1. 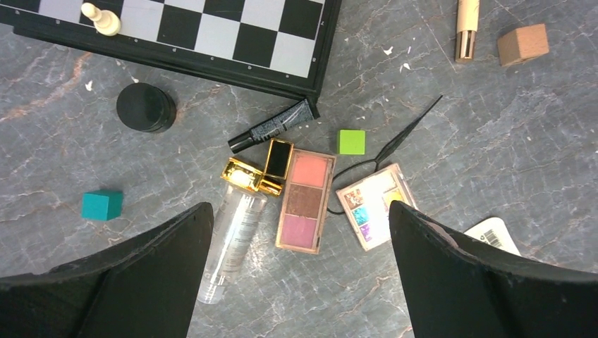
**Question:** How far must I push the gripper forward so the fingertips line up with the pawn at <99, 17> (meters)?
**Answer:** 0.184 m

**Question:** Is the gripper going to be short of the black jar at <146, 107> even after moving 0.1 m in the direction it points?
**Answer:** Yes

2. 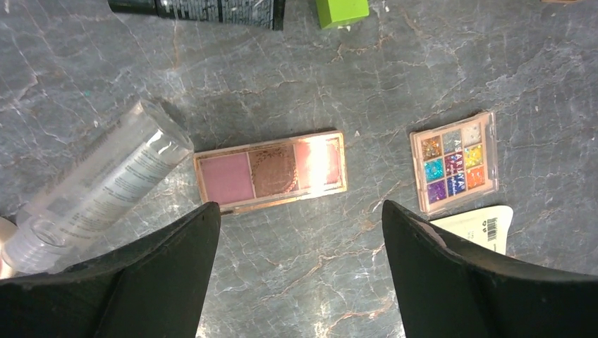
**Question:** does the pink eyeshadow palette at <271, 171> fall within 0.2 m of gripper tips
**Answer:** Yes

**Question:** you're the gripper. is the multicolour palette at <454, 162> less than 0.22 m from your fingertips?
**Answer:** Yes

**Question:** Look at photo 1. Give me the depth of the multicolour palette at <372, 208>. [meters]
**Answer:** 0.322 m

